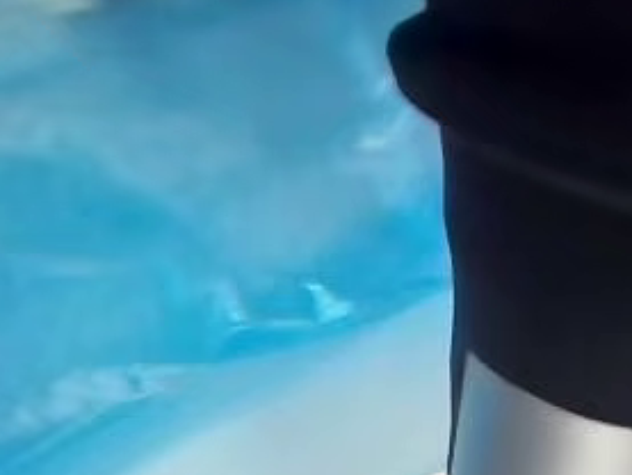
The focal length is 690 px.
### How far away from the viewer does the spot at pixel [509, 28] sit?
About 50 millimetres

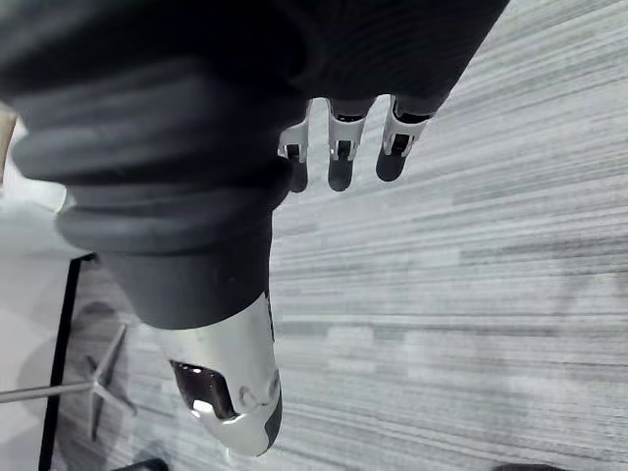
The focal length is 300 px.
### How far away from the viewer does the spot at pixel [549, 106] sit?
About 523 millimetres

